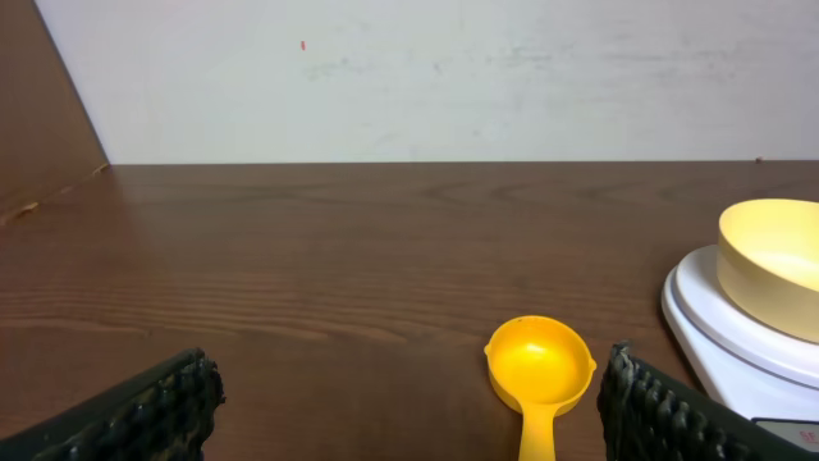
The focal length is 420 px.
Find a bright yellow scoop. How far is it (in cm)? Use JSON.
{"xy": [541, 364], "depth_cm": 28.0}
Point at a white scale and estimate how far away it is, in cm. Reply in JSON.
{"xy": [755, 365], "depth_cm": 25.5}
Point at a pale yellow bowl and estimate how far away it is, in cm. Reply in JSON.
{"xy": [769, 228], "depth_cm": 30.9}
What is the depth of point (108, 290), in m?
0.387
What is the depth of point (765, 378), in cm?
25.0
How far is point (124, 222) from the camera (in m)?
0.497
